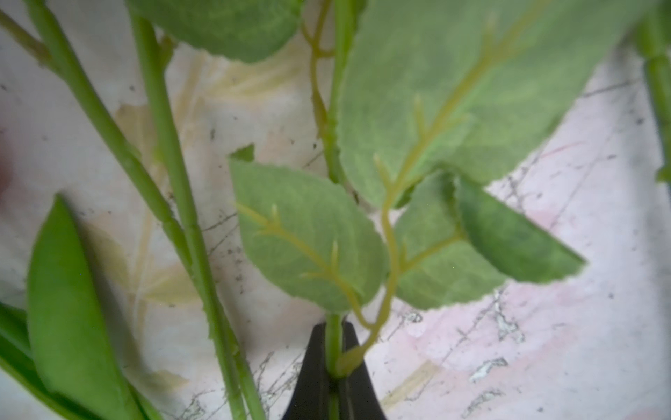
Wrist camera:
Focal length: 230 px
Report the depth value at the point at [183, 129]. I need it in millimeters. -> The depth is 74 millimeters.
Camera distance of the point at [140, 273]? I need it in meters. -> It's 0.090 meters away.
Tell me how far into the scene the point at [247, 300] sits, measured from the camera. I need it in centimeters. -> The depth is 9.3 centimeters.
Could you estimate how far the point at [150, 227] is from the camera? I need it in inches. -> Depth: 3.3 inches.
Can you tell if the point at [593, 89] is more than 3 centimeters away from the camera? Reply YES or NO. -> YES
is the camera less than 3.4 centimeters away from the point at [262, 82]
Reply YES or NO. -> NO
